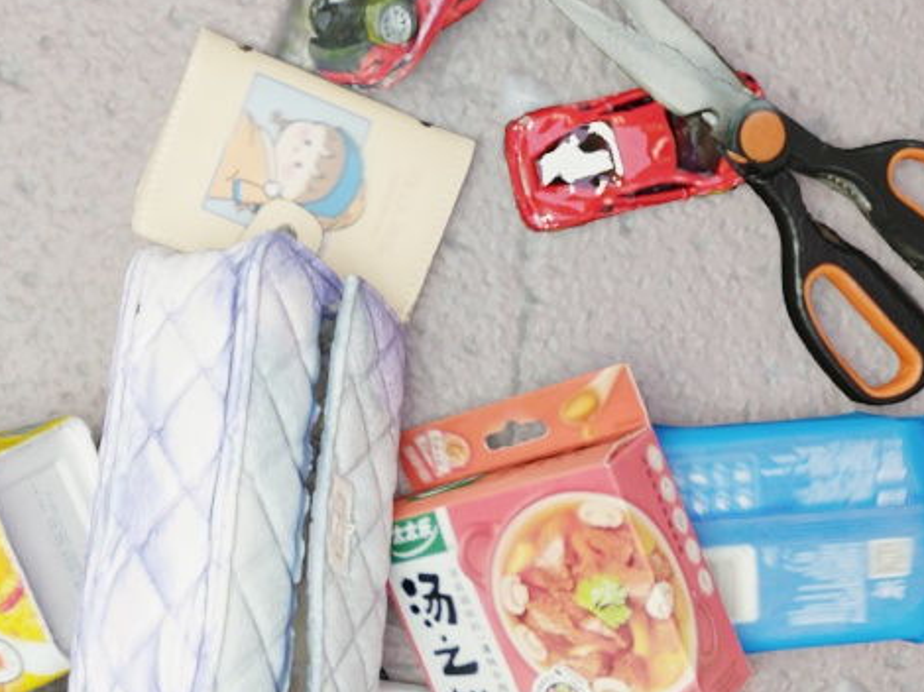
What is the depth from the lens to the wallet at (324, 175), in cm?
69.2
